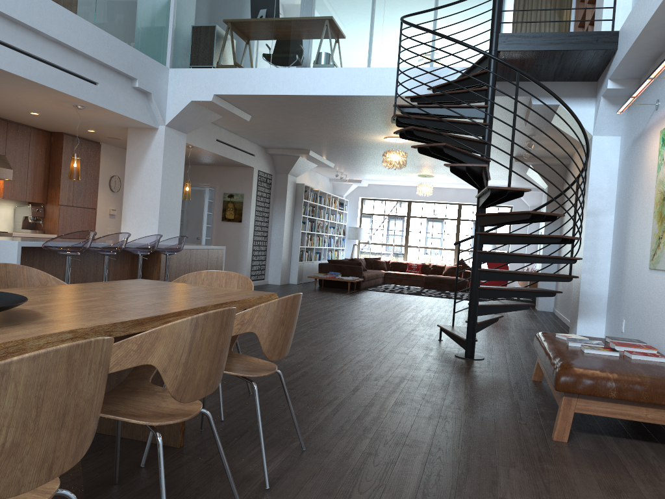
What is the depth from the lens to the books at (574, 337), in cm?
464.9
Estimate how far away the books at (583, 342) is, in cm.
432.7
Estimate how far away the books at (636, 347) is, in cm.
427.9
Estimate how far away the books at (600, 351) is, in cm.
405.6
